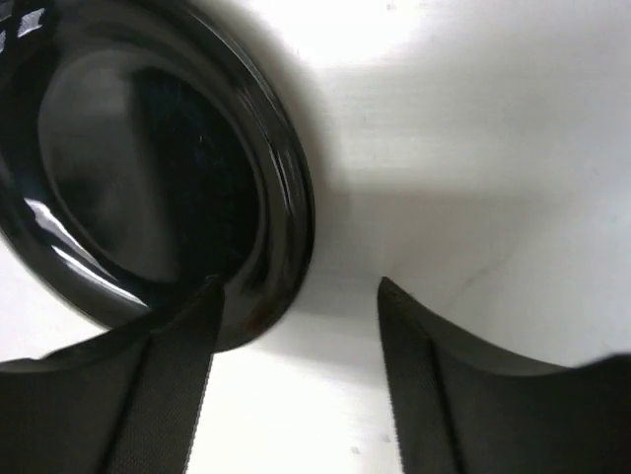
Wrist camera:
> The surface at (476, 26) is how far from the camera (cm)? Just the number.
10.6
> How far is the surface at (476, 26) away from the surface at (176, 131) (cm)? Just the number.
9.9
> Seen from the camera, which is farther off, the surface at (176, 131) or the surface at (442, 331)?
surface at (176, 131)
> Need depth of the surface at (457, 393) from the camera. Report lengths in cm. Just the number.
6.9
